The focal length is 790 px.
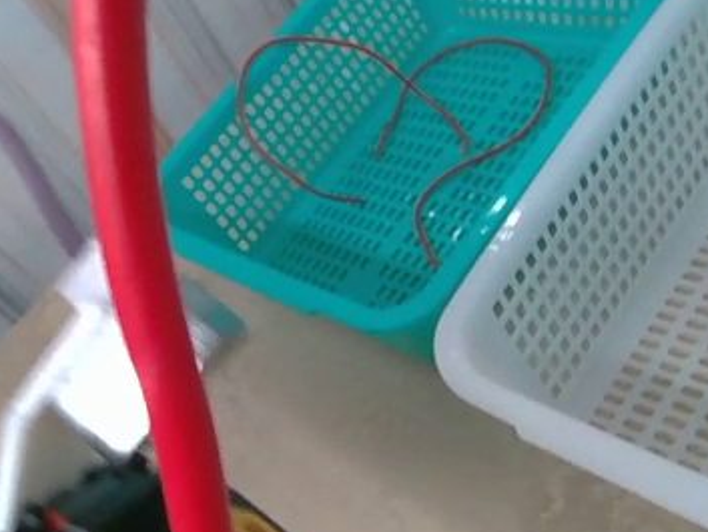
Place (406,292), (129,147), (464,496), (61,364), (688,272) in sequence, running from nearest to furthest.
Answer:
(129,147)
(61,364)
(464,496)
(688,272)
(406,292)

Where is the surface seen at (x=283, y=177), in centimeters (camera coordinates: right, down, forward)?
(-5.6, -6.8, 62.0)

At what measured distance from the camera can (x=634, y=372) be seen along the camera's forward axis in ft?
1.45

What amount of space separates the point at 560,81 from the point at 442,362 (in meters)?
0.32

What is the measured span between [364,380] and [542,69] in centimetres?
27.8

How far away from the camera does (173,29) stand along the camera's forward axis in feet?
2.62

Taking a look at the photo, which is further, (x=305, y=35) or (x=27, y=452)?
(x=305, y=35)

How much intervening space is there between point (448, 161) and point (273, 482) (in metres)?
0.27

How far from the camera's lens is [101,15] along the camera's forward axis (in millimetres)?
43

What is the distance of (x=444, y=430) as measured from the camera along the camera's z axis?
0.47 metres

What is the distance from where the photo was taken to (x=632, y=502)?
404 mm

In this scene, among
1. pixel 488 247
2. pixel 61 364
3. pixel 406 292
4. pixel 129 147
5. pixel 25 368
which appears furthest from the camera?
pixel 25 368

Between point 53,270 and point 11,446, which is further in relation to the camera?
point 53,270

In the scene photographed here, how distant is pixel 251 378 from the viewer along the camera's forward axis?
547mm

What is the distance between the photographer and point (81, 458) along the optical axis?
7.79 inches

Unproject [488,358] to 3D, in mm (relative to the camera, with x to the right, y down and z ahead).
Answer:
(63, 44, 386)

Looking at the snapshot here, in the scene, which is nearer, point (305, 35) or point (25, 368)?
point (305, 35)

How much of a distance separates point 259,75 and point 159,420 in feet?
1.85

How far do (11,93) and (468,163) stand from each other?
415 millimetres

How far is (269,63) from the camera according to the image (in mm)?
596

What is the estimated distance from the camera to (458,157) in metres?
0.60

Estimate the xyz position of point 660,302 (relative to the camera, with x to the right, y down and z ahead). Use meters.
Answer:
(0.168, 0.021, 0.462)

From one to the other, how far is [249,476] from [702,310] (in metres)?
0.28
